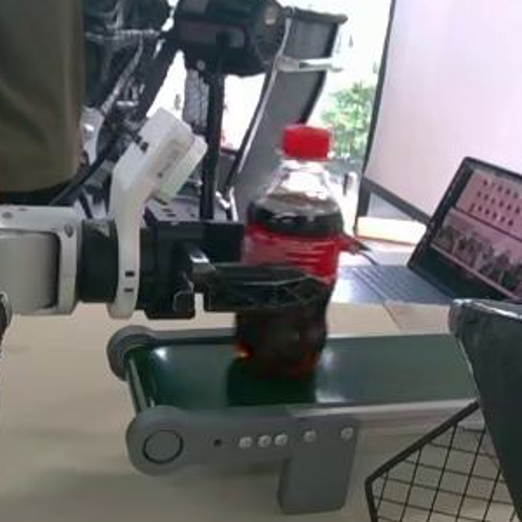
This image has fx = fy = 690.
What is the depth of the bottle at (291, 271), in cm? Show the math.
True size: about 15.4 cm
Endpoints: (281, 378), (307, 125)
Size in the image = sqrt((307 - 281)^2 + (378 - 125)^2) = 254 px
Depth = focal length * true size / size in the image = 690 * 15.4 / 254 = 41.8 cm
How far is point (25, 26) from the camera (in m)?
0.927
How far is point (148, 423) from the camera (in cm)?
35.7
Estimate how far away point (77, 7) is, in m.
0.979
